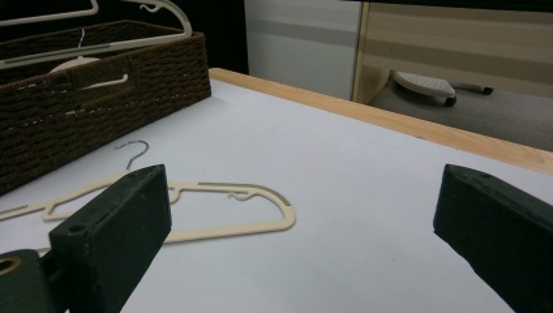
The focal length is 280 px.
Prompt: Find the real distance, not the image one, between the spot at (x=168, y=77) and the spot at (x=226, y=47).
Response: 122 centimetres

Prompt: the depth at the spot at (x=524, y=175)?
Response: 34 centimetres

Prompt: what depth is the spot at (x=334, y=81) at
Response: 158 centimetres

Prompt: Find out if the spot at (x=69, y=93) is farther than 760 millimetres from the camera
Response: no

